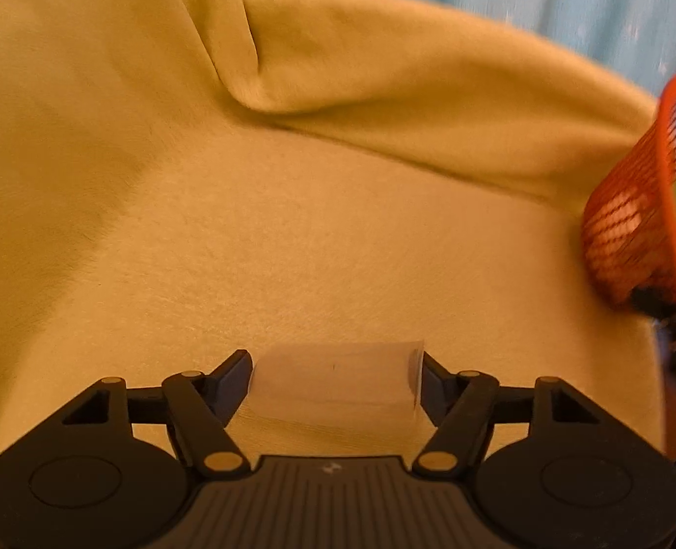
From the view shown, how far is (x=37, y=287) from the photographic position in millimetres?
198

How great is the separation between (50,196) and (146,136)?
0.118 m

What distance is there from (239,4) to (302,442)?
14.89 inches

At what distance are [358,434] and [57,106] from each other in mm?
282

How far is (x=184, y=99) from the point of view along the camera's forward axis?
1.030 ft

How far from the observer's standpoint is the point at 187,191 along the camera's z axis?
0.987 ft

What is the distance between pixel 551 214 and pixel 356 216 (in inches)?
8.90

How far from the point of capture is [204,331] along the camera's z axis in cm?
22.4

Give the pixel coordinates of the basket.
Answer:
(636,211)

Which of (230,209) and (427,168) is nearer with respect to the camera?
(230,209)

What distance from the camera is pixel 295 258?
0.271 m

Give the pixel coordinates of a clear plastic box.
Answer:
[337, 388]

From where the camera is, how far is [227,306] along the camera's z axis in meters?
0.237

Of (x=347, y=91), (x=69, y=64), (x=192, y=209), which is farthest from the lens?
(x=347, y=91)

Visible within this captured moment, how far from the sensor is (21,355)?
18.2 centimetres

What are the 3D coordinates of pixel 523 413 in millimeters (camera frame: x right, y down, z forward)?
(51, 38, 86)

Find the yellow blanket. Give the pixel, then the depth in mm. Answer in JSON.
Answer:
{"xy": [292, 250], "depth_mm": 274}

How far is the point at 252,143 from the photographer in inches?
14.09

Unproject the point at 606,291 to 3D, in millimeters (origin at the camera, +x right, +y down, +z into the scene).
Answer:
(245, 16, 270)

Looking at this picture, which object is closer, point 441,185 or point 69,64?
point 69,64
